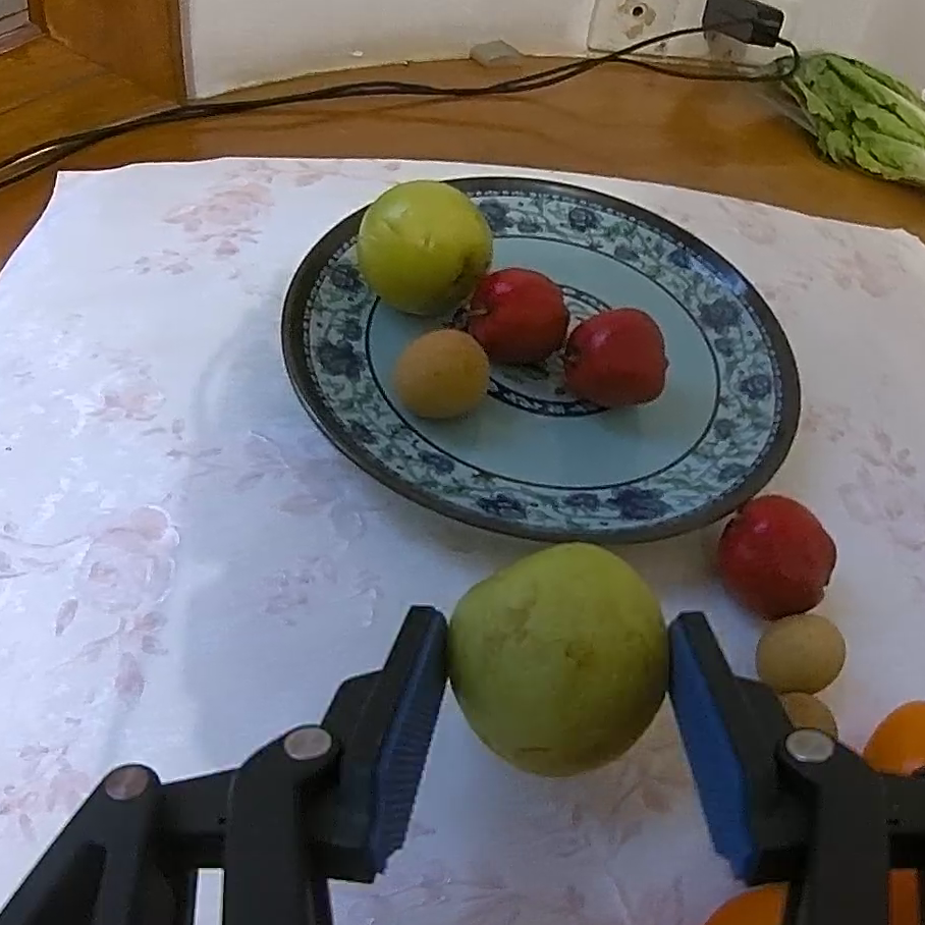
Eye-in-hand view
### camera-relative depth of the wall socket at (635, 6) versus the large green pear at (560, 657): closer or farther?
farther

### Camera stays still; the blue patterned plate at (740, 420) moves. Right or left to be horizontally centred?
left

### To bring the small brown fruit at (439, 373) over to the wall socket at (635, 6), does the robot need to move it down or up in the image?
up

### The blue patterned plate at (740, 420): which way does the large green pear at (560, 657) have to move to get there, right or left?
right

